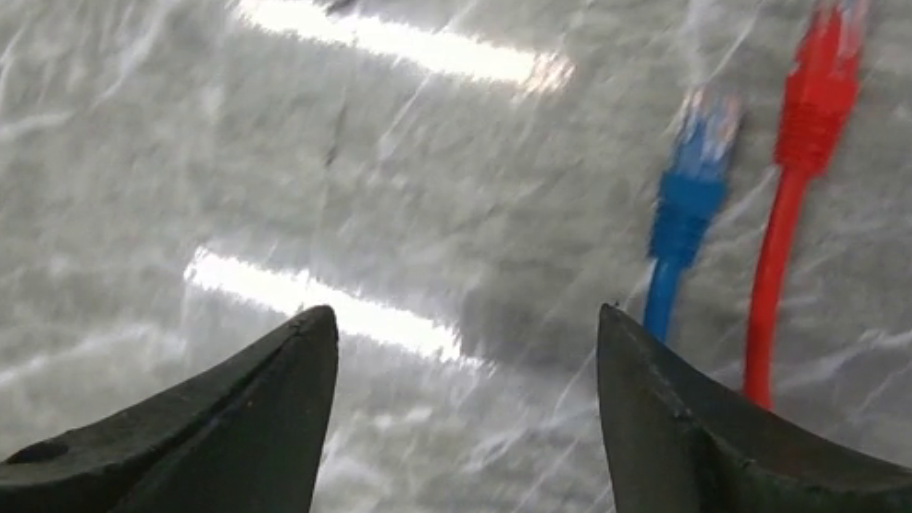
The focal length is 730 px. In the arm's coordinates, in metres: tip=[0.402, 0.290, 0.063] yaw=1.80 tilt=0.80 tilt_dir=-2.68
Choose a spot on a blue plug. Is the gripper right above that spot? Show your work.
Blue plug: at (690, 175)
Where the gripper would land: (509, 288)
Offset right in the picture: about 0.046 m
Offset up in the picture: about 0.030 m
Picture right, in the arm's axes = (cos(yaw), sin(yaw)) = (cos(1.80), sin(1.80)) = (-0.227, 0.974)
Picture up, in the arm's axes = (-sin(yaw), cos(yaw)) = (-0.974, -0.227)
Move = offset right * picture right + offset up * picture up = 0.046 * (-0.227, 0.974) + 0.030 * (-0.974, -0.227) = (-0.040, 0.038) m
Goal = tip + move = (0.402, 0.290) + (-0.040, 0.038) = (0.362, 0.328) m
Distance to move = sqrt((-0.040)^2 + 0.038^2) = 0.055 m
Lined up (within 0.02 m)? 0.055 >= 0.02, so no
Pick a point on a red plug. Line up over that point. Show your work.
Red plug: at (819, 74)
Where the gripper would land: (509, 288)
Offset right in the picture: about 0.073 m
Offset up in the picture: about 0.053 m
Picture right, in the arm's axes = (cos(yaw), sin(yaw)) = (cos(1.80), sin(1.80)) = (-0.227, 0.974)
Picture up, in the arm's axes = (-sin(yaw), cos(yaw)) = (-0.974, -0.227)
Move = offset right * picture right + offset up * picture up = 0.073 * (-0.227, 0.974) + 0.053 * (-0.974, -0.227) = (-0.068, 0.059) m
Goal = tip + move = (0.402, 0.290) + (-0.068, 0.059) = (0.334, 0.349) m
Distance to move = sqrt((-0.068)^2 + 0.059^2) = 0.090 m
Lined up to begin with (within 0.02 m)? 0.090 >= 0.02, so no
